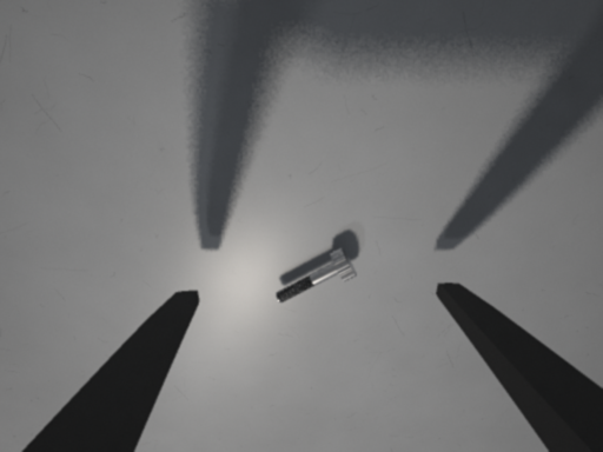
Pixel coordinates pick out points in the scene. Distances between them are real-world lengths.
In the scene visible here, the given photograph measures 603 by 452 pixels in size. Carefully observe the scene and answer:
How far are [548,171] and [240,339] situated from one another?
0.165 metres

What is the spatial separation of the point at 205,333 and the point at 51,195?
0.096 metres

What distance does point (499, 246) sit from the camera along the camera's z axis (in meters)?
0.136

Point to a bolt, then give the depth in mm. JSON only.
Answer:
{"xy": [320, 276], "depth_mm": 130}

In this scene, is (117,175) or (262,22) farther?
(117,175)

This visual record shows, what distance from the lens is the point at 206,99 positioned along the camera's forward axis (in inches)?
4.32

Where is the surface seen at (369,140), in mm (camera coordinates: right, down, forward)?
(27, -34, 116)

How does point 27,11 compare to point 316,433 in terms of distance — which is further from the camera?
point 316,433

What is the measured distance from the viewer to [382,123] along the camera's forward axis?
0.373ft

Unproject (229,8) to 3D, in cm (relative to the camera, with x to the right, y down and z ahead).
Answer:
(-2.5, -7.4, 9.9)

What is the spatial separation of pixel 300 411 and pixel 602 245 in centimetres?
18.4

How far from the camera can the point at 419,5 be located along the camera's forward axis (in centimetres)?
9.9

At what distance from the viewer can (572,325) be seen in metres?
0.155

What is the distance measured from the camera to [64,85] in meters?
0.107

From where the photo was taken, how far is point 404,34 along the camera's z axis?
0.102 meters

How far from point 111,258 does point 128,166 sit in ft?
0.155

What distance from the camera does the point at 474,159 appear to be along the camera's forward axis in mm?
120

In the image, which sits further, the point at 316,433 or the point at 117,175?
the point at 316,433
